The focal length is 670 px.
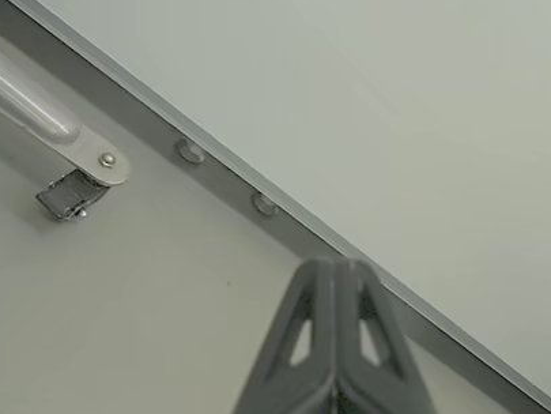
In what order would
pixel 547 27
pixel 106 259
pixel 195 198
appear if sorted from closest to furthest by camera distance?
pixel 547 27
pixel 106 259
pixel 195 198

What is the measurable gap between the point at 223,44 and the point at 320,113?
0.116 metres

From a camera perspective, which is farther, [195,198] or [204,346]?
[195,198]

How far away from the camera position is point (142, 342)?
2.035 feet

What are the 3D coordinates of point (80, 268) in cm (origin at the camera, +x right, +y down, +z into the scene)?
(-18.0, 5.8, 62.6)

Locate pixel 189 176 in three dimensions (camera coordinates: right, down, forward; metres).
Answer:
(-0.099, -0.036, 0.787)

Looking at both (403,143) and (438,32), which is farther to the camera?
(403,143)

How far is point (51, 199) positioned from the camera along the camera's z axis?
59.0cm

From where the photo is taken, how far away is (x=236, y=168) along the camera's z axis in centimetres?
73.6

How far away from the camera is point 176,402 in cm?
60.4

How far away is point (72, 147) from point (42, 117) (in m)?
0.036

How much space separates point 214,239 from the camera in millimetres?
754

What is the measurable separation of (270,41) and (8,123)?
27.0 cm

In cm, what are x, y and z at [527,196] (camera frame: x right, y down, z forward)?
(26.3, -1.1, 67.4)

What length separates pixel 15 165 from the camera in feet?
2.120

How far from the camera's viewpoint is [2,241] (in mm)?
595

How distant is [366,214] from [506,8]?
0.869 ft

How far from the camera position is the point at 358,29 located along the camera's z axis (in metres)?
0.609

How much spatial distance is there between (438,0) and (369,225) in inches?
10.39

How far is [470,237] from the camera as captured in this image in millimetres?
723

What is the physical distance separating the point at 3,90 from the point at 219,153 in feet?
0.766

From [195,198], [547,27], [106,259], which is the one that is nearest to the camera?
[547,27]
